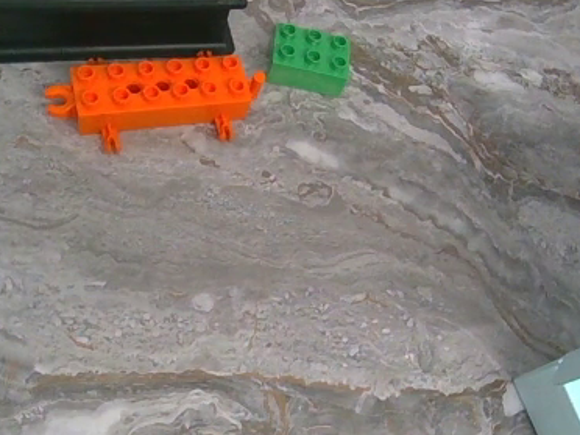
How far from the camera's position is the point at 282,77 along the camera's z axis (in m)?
0.379

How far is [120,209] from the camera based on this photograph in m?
0.321

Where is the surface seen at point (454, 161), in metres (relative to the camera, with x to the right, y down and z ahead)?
(0.104, -0.035, 0.395)

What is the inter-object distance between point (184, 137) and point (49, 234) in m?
0.094

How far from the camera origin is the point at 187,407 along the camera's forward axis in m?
0.287

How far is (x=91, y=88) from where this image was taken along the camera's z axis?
1.071ft

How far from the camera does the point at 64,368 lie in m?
0.279

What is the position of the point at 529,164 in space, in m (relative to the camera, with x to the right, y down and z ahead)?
(0.158, -0.035, 0.412)

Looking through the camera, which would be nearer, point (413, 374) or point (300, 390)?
point (300, 390)

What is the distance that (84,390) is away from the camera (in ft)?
0.911

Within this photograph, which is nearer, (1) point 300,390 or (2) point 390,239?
(1) point 300,390

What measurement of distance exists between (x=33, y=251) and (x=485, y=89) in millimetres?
311

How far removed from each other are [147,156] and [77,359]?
0.117m

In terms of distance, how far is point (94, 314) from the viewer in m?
0.294

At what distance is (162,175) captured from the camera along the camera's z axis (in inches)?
13.25

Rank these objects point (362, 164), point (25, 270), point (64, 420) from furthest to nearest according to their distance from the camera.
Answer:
point (362, 164) → point (25, 270) → point (64, 420)

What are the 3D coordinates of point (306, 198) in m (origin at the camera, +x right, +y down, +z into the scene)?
(0.009, -0.010, 0.354)

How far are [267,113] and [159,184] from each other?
83 mm

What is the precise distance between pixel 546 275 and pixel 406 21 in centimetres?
19.8

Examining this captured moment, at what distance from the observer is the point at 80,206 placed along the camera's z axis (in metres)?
0.316

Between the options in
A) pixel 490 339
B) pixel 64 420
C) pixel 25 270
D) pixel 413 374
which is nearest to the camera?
pixel 64 420

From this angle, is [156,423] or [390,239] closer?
[156,423]

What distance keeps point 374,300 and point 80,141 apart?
183mm
